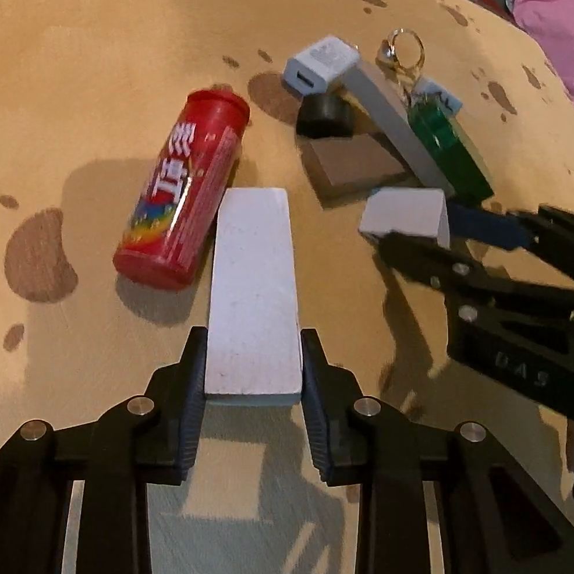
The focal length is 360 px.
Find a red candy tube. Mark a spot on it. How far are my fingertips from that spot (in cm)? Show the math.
Where the fingertips would meet: at (249, 340), depth ≈ 13.1 cm
Red candy tube: at (187, 188), depth ≈ 13.3 cm
Ahead = object depth - fingertip depth = 13.3 - 13.1 = 0.2 cm
Right of the fingertips ≈ -2.4 cm
Down from the fingertips ≈ -5.7 cm
Distance = √(ahead² + right² + down²) = √(0.2² + (-2.4)² + (-5.7)²) = 6.2 cm
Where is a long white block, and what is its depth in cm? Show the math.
Pixel: (254, 287)
Edges: (209, 296), (297, 296)
Span in pixels = 297 - 209 = 88 px
Real span ≈ 2.8 cm
Distance from the camera = focal length × real span / span in pixels = 360 × 2.8 / 88 = 11.5 cm
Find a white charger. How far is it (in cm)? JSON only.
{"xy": [321, 63], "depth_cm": 18.7}
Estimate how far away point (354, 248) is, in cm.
17.3
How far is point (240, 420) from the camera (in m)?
0.135
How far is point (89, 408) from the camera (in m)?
0.124
